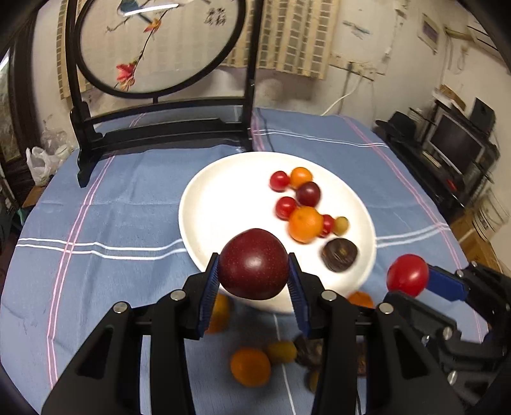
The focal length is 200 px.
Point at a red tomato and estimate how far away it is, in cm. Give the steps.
Position in the image: (284, 206)
Opposite edges: (278, 216), (291, 197)
Size in the image = sqrt((291 - 278)^2 + (216 - 197)^2) = 23 px
Real size: about 3.0 cm
Distance = focal length * real size / size in the image = 200 * 3.0 / 23 = 26.1 cm
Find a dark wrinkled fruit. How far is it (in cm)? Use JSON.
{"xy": [339, 252], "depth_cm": 20.6}
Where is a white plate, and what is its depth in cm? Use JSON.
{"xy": [229, 198], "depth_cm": 27.4}
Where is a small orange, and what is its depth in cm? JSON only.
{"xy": [251, 368], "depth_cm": 12.0}
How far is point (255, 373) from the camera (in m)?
0.12
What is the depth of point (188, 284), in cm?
8.6
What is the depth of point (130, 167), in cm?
30.9
